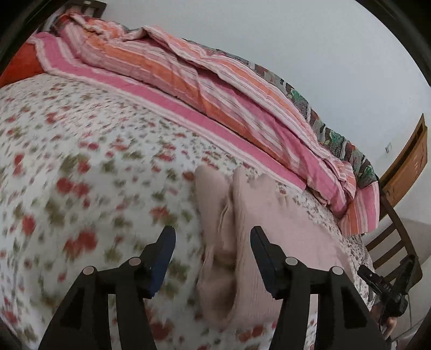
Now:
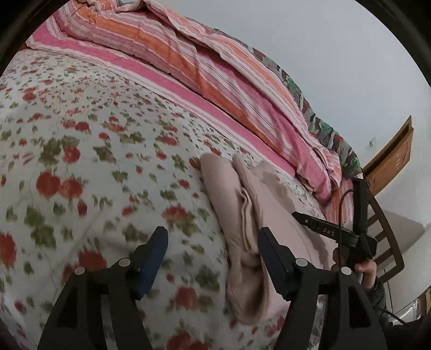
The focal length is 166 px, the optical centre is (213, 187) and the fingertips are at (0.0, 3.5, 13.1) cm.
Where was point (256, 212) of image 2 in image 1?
[237, 216]
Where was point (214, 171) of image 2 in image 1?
[203, 181]
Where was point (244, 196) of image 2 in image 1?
[226, 202]
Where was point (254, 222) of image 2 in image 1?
[233, 224]
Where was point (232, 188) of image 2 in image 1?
[217, 196]
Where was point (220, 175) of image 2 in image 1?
[208, 185]
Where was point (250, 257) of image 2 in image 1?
[225, 256]
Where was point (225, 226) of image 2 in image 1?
[203, 228]
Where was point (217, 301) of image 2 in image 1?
[182, 292]
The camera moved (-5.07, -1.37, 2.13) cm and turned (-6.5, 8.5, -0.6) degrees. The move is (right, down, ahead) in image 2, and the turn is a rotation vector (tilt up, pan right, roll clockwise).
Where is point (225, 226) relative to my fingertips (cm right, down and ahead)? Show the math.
Same point in image 1: (203, 228)
Lens distortion: small
Without the rotation = (203, 228) rotated by (6.5, -8.5, 0.6) degrees = (178, 209)
Shift in x = 178 - 225 = -47 px
Pixels from centre = 178 - 213 = -35 px
Depth = (focal length * move right - pixels from centre * move ahead) / shift = (166 * (-5.07) - (-35) * 2.13) / (-47) = (-841.62 - (-74.55)) / (-47) = -767.07 / (-47) = 16.3 cm
Right of the camera = (x - centre x) * depth / focal length = (225 - 213) * 16.3 / 166 = 1.2 cm
Down from the camera = (y - centre y) * depth / focal length = (226 - 187) * 16.3 / 166 = 3.8 cm
Offset = (right, down, depth) - fingertips = (1.2, 3.8, 16.3) - (0.0, 3.5, 13.1) = (1.2, 0.3, 3.2) cm
If I closed now, would that point be between the fingertips? no
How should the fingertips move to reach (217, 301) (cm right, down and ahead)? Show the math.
Same point in image 1: (182, 292)
Lens distortion: too large to triangulate
Depth by eye: about 11.3 cm
Right of the camera: about 0.3 cm
Down from the camera: about 9.4 cm
Offset = (right, down, depth) - fingertips = (0.3, 9.4, 11.3) - (0.0, 3.5, 13.1) = (0.3, 5.9, -1.8) cm
If I closed now, would that point be between the fingertips? no
